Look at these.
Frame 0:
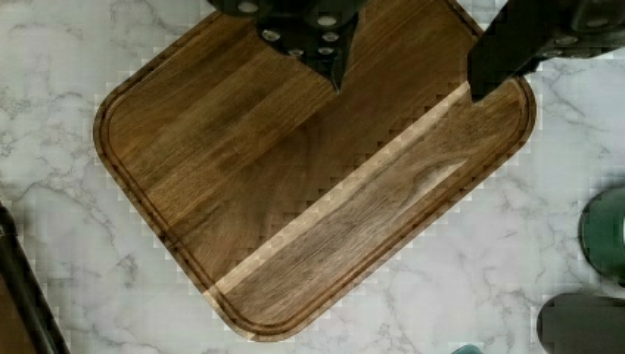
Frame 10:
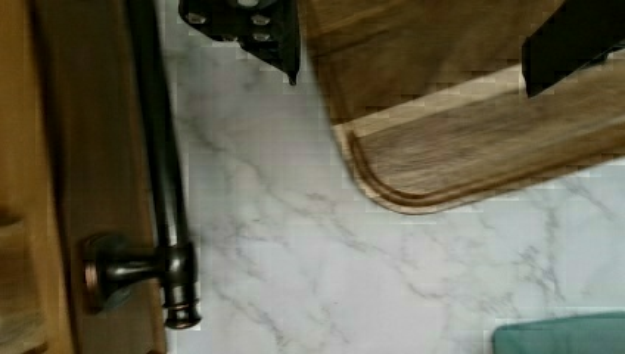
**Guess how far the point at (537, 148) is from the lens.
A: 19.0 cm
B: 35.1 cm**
B

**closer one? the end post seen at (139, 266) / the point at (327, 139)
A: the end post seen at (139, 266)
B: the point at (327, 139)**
A

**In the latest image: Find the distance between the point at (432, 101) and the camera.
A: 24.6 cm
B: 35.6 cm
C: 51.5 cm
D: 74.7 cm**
B

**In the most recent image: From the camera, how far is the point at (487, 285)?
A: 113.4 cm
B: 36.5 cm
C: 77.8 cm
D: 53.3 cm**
B

